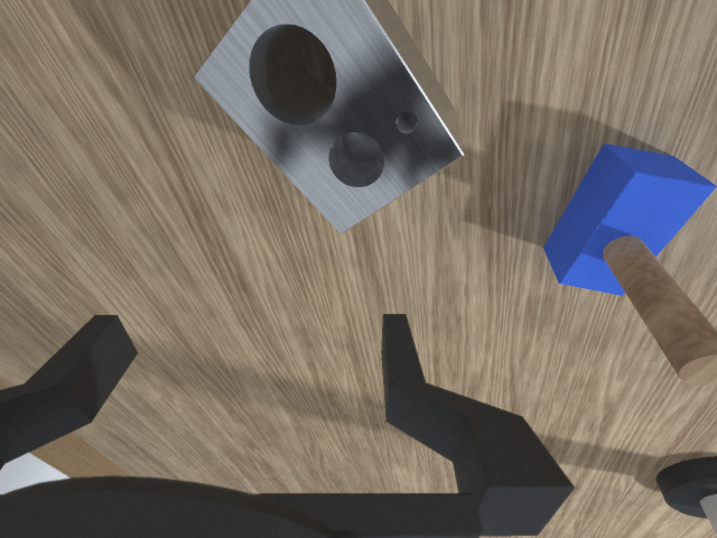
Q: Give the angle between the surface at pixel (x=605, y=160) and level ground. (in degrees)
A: 90
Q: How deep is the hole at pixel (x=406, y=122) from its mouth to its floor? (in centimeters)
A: 0.3
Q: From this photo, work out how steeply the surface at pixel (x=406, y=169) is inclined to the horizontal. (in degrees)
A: 0
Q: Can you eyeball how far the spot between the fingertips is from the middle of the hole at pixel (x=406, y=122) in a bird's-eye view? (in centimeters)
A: 5.7
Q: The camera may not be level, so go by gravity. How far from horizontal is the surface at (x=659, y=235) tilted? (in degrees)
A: 0
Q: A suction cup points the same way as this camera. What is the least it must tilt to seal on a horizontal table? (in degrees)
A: 40
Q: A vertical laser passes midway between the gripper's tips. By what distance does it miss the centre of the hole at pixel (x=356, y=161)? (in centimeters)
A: 3.5
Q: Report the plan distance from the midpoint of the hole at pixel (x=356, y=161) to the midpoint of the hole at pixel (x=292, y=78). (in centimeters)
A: 3.3
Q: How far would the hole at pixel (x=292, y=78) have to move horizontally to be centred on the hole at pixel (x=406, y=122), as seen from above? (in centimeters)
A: 4.0
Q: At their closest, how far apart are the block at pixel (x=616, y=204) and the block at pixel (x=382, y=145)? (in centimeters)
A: 7.2
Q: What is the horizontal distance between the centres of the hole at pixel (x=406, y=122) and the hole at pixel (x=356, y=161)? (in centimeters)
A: 2.2
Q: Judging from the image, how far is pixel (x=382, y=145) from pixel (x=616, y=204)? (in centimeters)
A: 10.6
